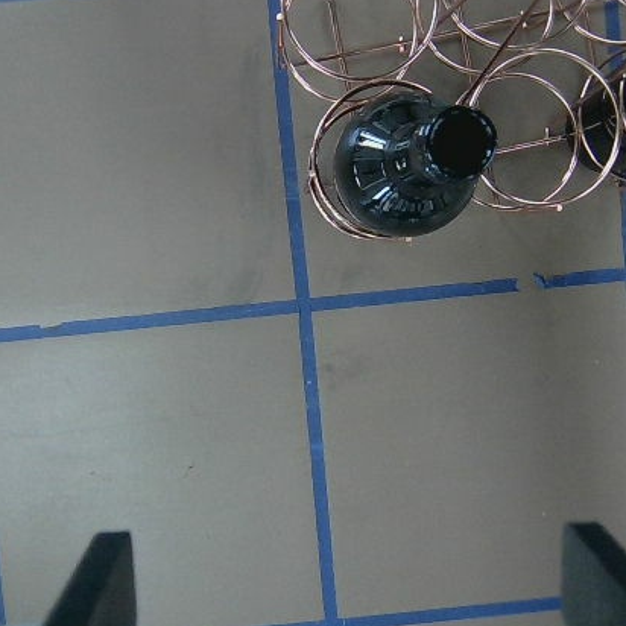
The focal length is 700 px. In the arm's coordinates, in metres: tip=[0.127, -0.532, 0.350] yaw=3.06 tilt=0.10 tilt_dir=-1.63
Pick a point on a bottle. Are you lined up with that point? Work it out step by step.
Bottle: at (414, 154)
Where the gripper would land: (310, 366)
Offset right in the image ≈ 0.035 m
Offset up in the image ≈ 0.108 m
Image right, in the arm's axes = (cos(yaw), sin(yaw)) = (cos(3.06), sin(3.06)) = (-0.997, 0.082)
Image up, in the arm's axes = (-sin(yaw), cos(yaw)) = (-0.082, -0.997)
Move = offset right × image right + offset up × image up = 0.035 × (-0.997, 0.082) + 0.108 × (-0.082, -0.997) = (-0.044, -0.105) m
Target = tip + move = (0.127, -0.532) + (-0.044, -0.105) = (0.083, -0.637) m
Distance to move = √((-0.044)² + (-0.105)²) = 0.114 m
Lined up (within 0.02 m)? 0.114 ≥ 0.02, so no
